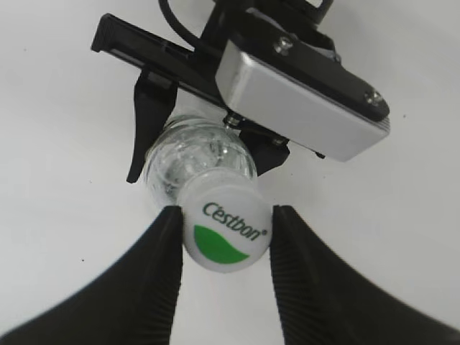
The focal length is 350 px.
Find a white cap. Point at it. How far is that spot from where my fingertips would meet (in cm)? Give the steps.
Where the fingertips would meet: pixel (228, 233), depth ≈ 12.1 cm
White cap: pixel (227, 215), depth ≈ 11.1 cm
Forward = object depth − fingertip depth = 11.1 − 12.1 = -1.0 cm
Right of the fingertips ≈ 0.0 cm
Down from the fingertips ≈ -0.8 cm
Total distance = √(forward² + right² + down²) = √((-1.0)² + 0.0² + (-0.8)²) = 1.3 cm
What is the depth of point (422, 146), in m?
0.33
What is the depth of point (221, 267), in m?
0.12
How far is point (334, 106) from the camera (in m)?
0.13
